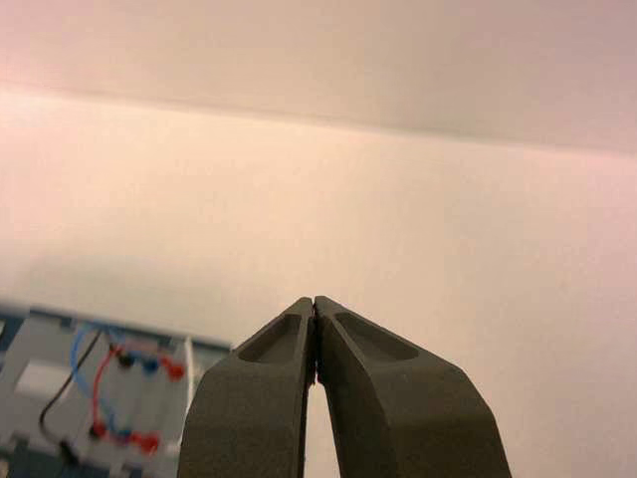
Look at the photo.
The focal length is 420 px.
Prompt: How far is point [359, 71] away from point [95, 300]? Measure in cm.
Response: roughly 43.2 cm

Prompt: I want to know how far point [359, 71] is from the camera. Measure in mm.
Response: roughly 550 mm

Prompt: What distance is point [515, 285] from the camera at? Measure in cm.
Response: roughly 47.1 cm

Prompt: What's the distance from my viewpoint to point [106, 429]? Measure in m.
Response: roughly 0.317 m

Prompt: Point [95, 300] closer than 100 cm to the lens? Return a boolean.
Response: true

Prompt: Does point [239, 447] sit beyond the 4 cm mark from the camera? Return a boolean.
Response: true

